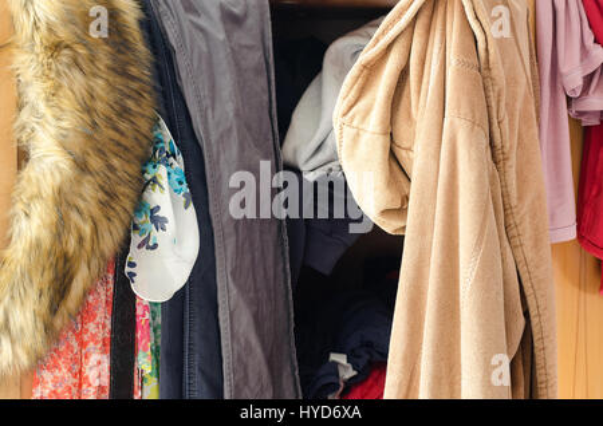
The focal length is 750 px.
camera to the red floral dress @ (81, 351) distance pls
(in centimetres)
112.3
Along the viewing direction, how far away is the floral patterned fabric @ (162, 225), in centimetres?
109.8
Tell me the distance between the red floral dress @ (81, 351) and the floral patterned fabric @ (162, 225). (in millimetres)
230
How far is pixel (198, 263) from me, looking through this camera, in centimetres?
112.4
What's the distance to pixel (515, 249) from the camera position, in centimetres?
102.9
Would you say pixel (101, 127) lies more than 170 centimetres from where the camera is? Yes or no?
no
